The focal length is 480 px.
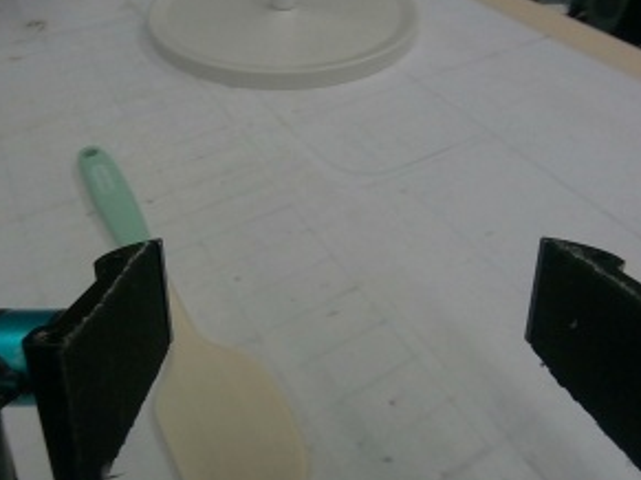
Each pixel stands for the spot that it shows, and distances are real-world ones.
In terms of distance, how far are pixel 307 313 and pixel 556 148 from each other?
0.179 meters

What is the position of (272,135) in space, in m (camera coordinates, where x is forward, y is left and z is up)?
(0.275, 0.028, 0.060)

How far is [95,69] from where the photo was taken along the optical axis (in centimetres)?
32.4

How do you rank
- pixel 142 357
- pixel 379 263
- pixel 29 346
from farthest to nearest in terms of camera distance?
pixel 379 263, pixel 142 357, pixel 29 346

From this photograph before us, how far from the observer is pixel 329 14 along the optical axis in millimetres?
363

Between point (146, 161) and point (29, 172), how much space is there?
0.061 metres

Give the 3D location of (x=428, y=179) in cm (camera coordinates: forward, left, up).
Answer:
(25.3, -5.6, 3.1)

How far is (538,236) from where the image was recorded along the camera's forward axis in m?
0.226

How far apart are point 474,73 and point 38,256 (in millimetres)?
288

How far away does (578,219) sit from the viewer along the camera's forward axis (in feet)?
0.774

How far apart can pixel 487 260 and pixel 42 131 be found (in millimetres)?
255

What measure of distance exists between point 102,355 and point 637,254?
9.11 inches

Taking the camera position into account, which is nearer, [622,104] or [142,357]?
[142,357]

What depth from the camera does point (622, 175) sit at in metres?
0.261

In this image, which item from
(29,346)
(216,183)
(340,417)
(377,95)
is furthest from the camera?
(377,95)

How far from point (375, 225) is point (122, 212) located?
122mm

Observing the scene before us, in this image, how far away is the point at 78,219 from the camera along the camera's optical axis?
0.224m

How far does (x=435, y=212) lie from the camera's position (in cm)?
23.6

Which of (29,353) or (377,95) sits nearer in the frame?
(29,353)

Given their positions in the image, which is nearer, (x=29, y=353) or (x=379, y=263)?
(x=29, y=353)

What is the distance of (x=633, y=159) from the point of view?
270 mm

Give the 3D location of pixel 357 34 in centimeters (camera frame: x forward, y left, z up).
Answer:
(34.1, -2.6, 14.5)

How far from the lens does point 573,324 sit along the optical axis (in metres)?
0.091
